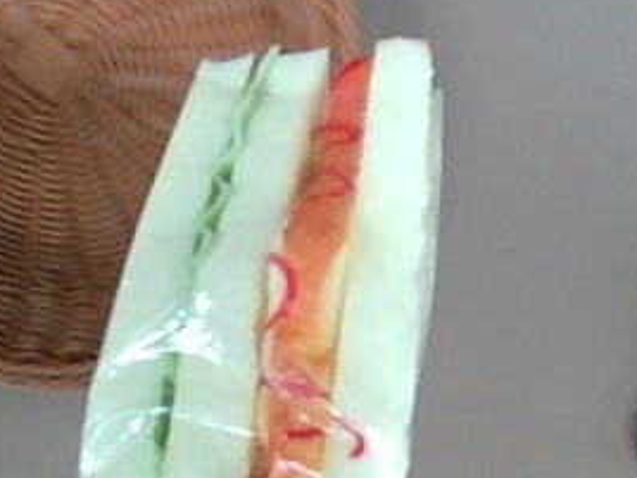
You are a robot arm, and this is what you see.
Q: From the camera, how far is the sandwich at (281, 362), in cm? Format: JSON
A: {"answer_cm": 13.8}
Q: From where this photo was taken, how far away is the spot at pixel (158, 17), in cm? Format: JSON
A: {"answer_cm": 42.9}
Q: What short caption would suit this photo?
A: A sandwich near a wicker basket
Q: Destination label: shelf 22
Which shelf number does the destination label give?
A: The destination label gives shelf 22.
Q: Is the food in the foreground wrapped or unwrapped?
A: Wrapped in clear plastic
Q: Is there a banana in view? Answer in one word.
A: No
